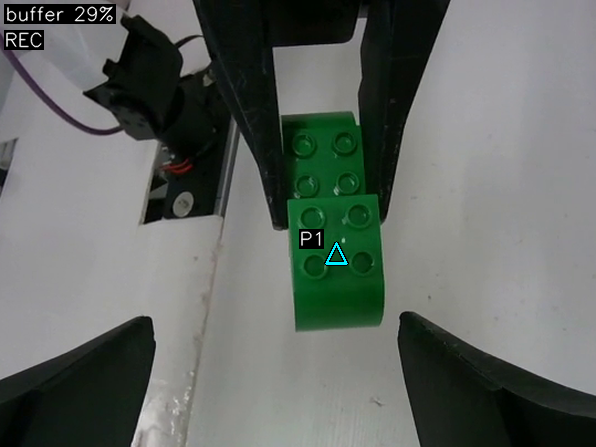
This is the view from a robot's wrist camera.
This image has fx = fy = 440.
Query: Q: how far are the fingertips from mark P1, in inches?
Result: Mark P1 sits 1.3 inches from the gripper's fingertips.
